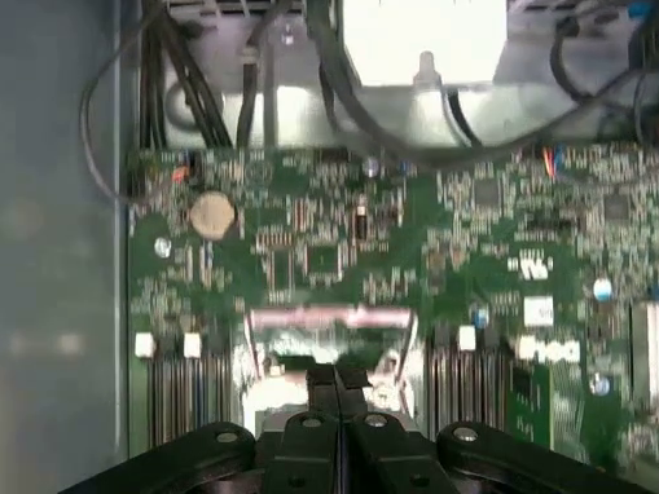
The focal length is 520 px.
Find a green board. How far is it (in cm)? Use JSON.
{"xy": [519, 270], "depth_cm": 22.9}
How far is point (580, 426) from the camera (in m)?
0.226
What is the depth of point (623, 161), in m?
0.229
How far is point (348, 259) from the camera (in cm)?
23.1
